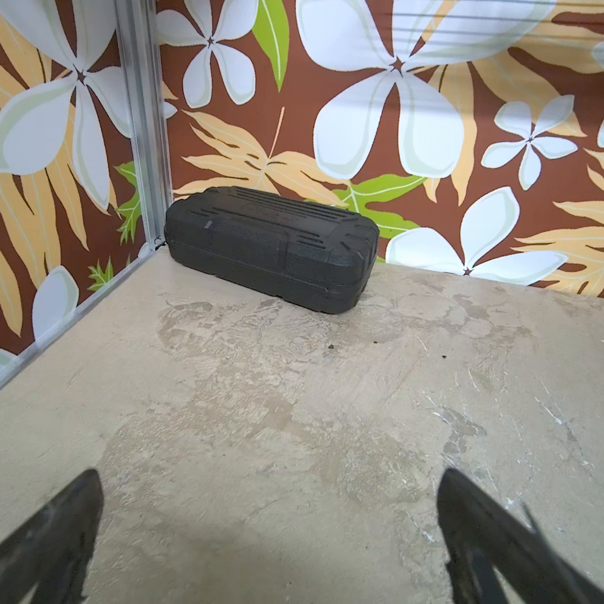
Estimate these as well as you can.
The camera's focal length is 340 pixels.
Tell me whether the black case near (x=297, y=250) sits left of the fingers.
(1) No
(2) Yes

(1)

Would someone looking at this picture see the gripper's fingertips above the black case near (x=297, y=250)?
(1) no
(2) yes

(1)

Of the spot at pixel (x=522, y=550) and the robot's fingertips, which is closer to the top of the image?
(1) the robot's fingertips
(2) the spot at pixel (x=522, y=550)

(1)

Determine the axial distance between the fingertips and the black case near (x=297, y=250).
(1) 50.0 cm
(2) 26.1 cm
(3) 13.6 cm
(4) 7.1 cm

(2)

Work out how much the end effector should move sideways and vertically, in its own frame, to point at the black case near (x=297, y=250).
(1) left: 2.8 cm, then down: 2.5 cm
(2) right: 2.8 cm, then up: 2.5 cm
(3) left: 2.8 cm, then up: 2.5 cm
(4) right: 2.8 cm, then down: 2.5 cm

(4)

